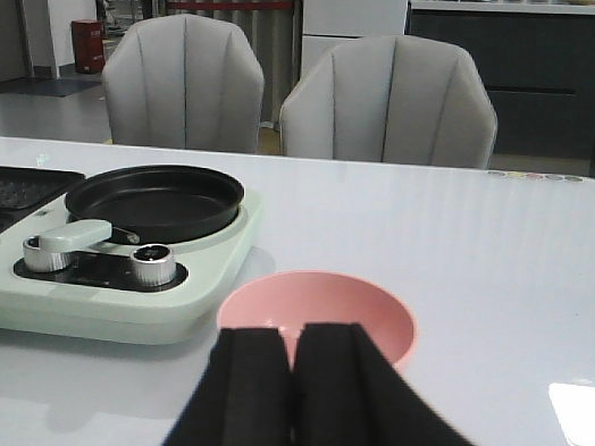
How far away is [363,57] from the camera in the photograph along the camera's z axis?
1.323m

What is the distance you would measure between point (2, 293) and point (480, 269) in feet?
1.434

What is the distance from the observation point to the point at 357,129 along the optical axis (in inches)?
52.66

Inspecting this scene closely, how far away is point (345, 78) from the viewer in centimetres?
132.0

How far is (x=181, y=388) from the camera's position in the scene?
393 millimetres

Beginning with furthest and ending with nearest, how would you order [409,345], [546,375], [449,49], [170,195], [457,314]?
[449,49] > [170,195] > [457,314] > [546,375] > [409,345]

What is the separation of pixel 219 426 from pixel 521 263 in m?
0.568

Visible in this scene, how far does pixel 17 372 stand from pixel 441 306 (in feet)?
1.142

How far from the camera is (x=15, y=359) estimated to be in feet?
1.349

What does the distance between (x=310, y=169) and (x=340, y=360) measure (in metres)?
0.772

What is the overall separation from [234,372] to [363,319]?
0.332 metres

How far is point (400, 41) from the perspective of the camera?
133.8 centimetres

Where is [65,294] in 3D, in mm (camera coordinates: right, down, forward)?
(-163, 50, 389)

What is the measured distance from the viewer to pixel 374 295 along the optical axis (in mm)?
417

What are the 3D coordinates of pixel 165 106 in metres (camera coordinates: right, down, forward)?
(-0.423, -0.374, 1.771)

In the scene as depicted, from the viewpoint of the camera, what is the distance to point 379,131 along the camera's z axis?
134.3cm

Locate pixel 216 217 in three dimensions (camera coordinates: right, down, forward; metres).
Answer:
(-0.070, -0.005, 0.480)

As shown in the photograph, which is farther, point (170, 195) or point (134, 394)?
point (170, 195)

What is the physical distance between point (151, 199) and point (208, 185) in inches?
2.35

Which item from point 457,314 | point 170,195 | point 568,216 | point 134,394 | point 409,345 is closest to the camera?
point 409,345

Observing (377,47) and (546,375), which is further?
(377,47)

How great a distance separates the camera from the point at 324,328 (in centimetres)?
11.2

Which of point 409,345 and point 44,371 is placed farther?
point 44,371
